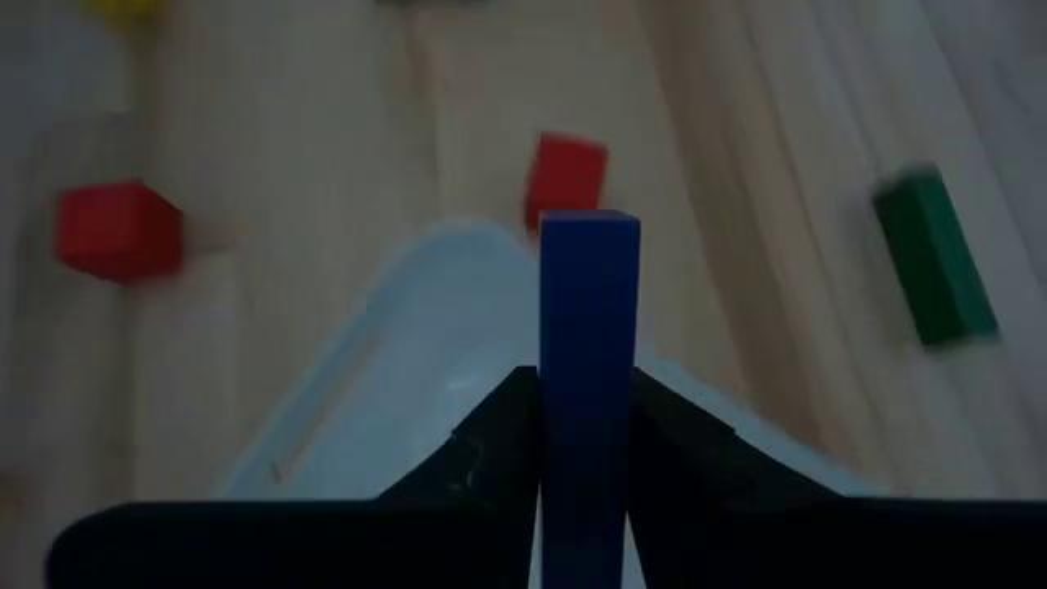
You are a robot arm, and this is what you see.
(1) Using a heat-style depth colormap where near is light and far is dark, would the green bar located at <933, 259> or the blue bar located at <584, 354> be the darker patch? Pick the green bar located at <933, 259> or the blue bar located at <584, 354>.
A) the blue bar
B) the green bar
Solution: B
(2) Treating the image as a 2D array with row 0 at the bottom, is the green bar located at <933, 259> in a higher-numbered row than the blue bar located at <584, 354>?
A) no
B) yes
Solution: B
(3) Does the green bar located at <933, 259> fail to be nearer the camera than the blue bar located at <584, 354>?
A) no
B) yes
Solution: B
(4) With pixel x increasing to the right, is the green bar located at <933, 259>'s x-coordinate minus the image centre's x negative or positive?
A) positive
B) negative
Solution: A
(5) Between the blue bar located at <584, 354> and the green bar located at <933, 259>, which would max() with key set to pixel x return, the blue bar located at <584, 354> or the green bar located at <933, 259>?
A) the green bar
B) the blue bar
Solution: A
